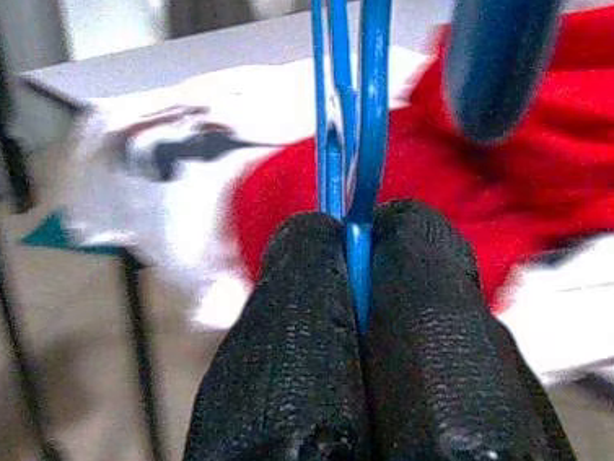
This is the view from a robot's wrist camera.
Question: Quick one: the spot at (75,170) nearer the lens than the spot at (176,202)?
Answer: no

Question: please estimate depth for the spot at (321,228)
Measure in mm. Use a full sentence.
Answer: The range from the camera to the spot at (321,228) is 85 millimeters.

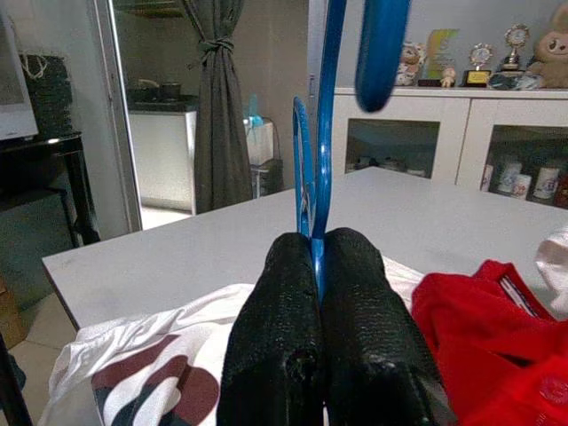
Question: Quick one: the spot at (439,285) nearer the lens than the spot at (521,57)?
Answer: yes

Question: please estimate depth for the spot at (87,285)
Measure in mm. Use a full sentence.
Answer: The range from the camera to the spot at (87,285) is 378 millimeters.

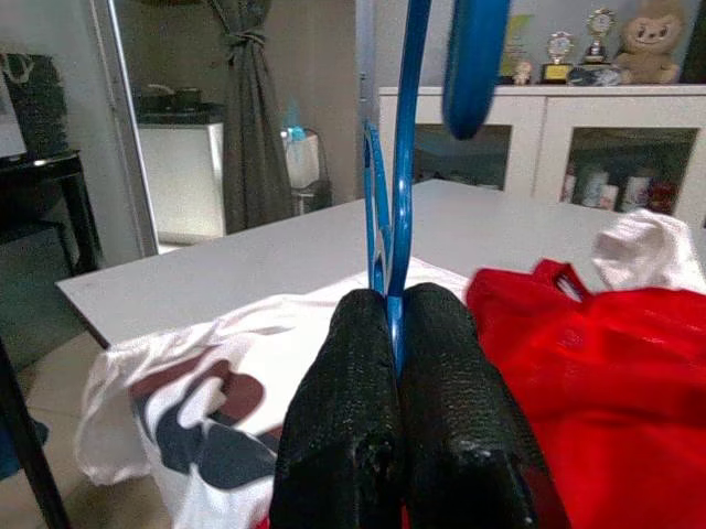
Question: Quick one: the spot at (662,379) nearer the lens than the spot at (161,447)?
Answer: yes

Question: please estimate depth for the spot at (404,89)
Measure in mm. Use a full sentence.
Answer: The range from the camera to the spot at (404,89) is 81 millimeters.

